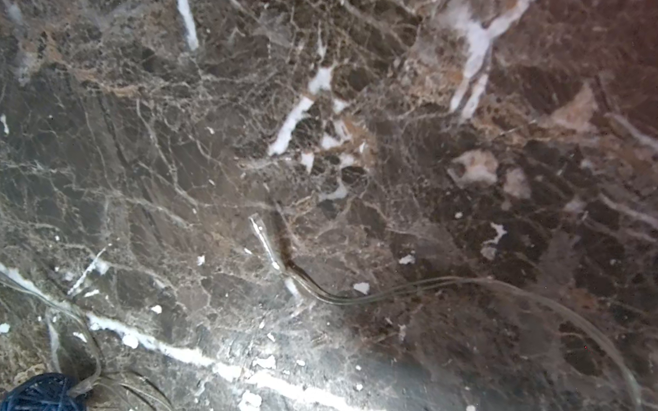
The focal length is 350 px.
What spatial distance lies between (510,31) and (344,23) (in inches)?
2.37

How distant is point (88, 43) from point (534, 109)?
0.623 ft

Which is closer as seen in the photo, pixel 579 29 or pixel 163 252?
pixel 579 29

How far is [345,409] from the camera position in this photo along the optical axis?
0.447 feet

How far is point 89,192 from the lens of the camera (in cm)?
16.8

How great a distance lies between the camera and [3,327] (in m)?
0.18

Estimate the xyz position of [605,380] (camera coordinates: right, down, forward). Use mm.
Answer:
(97, 57, 117)

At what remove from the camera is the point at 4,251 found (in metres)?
0.18

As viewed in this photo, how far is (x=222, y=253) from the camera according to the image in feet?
0.50

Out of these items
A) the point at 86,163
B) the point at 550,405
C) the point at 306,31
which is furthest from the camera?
the point at 86,163

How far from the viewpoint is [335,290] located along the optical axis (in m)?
0.14

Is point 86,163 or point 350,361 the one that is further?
point 86,163

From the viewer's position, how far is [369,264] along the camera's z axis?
137 millimetres

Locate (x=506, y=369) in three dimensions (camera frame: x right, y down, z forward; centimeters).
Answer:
(6.5, 5.7, 12.4)

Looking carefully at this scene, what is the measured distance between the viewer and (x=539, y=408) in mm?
121

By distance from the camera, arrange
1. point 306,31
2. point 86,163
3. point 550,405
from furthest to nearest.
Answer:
point 86,163
point 306,31
point 550,405

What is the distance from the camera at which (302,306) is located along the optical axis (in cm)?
14.2

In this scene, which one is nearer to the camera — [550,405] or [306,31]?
[550,405]

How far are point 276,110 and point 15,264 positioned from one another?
15.3 cm

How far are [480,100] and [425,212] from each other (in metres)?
0.04

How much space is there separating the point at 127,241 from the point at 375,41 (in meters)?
0.13

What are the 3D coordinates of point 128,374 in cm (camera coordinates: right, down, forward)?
(-9.5, 7.4, 15.9)

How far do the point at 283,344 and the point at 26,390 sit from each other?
4.47 inches
